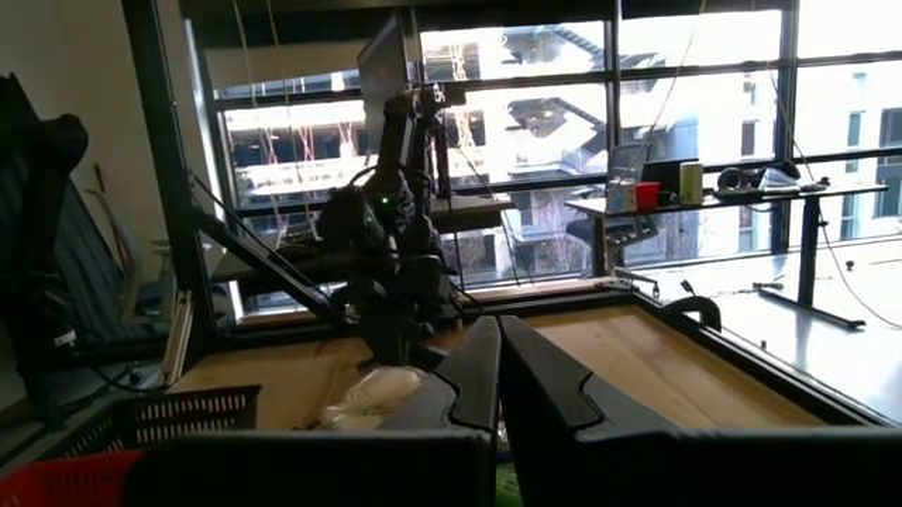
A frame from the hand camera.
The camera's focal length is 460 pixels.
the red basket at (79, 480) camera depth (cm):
36
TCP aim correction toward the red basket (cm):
left by 31; down by 24
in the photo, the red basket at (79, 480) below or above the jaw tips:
below
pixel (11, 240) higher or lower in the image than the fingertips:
higher
